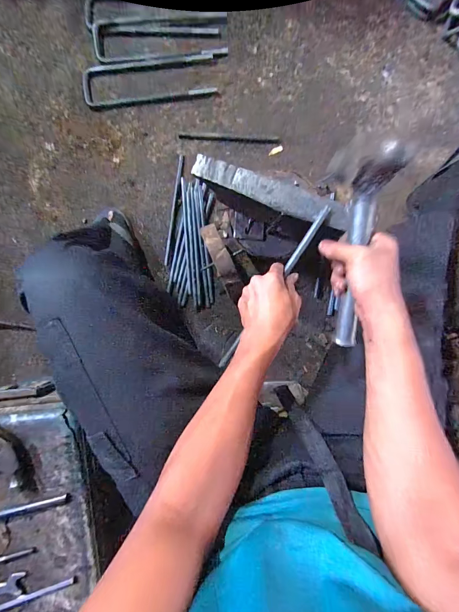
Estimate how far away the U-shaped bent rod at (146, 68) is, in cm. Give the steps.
Endpoints: (82, 75), (219, 57)
Physical span ≈ 38.3 cm
Apparent span = √((219 − 82)² + (75 − 57)²) = 138 px
Focal length ≈ 310 px
Depth = focal length × physical span ÷ apparent span = 310 × 38.3 ÷ 138 = 86.0 cm
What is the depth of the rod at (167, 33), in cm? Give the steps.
Endpoints: (91, 36), (220, 36)
Physical span ≈ 35.6 cm
Apparent span = 220 − 91 = 129 px
Depth = focal length × physical span ÷ apparent span = 310 × 35.6 ÷ 129 = 85.6 cm
